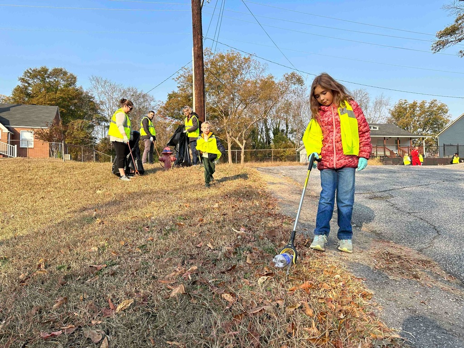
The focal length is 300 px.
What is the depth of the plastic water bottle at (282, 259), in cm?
254.9
